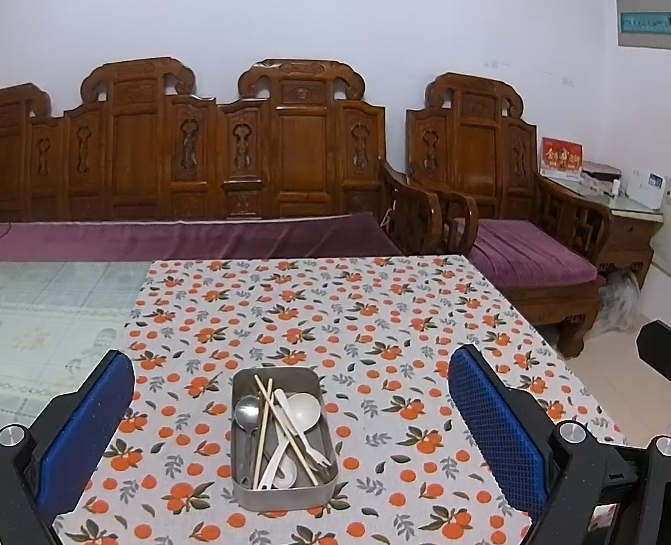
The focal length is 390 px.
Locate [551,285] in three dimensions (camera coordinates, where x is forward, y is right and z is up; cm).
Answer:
(124.3, 76.4, -5.8)

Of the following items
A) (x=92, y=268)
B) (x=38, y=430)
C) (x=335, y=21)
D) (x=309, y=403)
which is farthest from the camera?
(x=335, y=21)

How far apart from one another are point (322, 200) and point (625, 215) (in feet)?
4.47

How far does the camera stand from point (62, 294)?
75.0 cm

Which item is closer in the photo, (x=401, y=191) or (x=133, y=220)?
(x=401, y=191)

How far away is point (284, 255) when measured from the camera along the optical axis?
4.092ft

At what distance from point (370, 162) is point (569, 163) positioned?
109.2cm

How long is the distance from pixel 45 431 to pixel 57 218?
1.79 metres

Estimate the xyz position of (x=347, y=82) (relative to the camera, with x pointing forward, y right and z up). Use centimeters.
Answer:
(149.5, 6.6, 78.3)

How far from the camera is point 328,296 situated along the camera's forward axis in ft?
2.81

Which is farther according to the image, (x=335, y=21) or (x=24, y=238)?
(x=335, y=21)

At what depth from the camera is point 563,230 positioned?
1.55 meters

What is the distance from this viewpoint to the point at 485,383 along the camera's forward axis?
87mm

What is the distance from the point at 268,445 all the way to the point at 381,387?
21.2cm

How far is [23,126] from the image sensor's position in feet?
4.18

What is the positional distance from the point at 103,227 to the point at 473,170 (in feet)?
5.34

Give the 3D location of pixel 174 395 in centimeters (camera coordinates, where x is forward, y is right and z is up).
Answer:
(55.1, -24.3, -19.5)

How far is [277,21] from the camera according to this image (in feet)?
4.47

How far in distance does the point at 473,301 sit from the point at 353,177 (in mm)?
899

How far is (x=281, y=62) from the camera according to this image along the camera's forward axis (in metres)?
1.43

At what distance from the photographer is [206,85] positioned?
1.43 meters

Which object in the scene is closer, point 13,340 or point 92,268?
point 13,340

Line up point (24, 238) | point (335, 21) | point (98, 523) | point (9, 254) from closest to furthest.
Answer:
point (98, 523)
point (9, 254)
point (24, 238)
point (335, 21)
